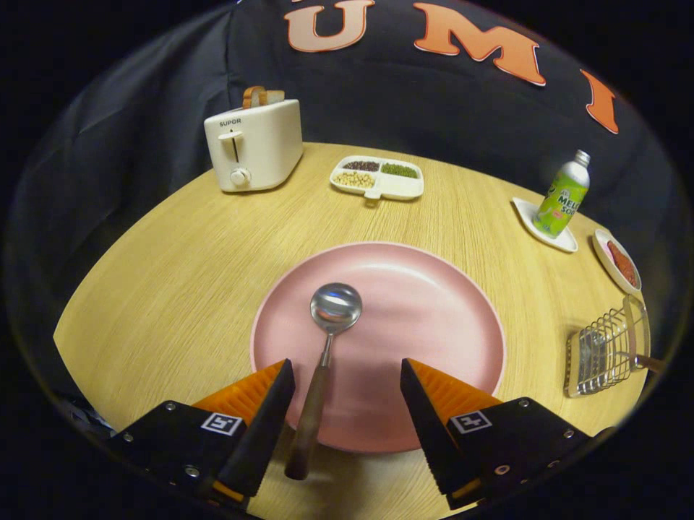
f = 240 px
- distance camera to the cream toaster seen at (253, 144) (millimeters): 287
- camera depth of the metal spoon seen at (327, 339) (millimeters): 174
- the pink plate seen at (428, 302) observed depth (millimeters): 212
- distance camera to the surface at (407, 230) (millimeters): 309
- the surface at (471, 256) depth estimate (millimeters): 275
